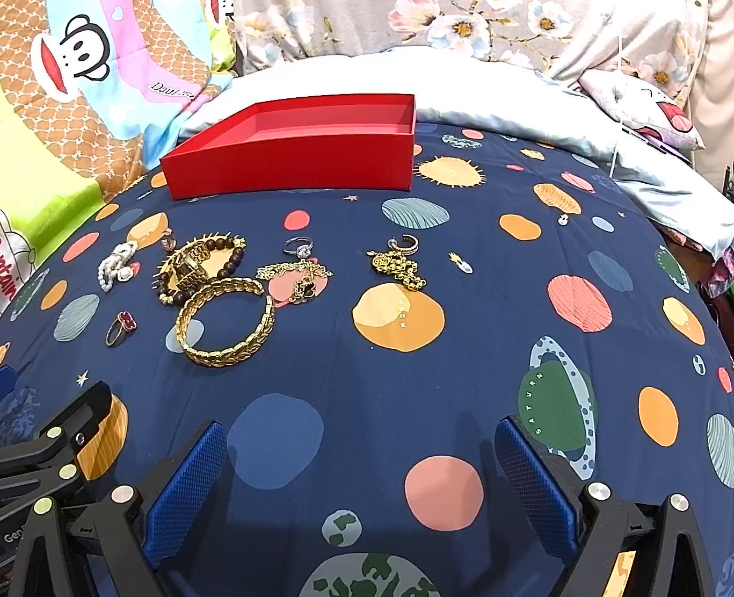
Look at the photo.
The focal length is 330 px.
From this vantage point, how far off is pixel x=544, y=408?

0.129 m

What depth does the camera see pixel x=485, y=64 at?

0.906 m

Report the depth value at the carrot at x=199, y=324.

The camera can't see the carrot from here.

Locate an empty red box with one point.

x=295, y=160

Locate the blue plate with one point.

I don't see any blue plate in this image.

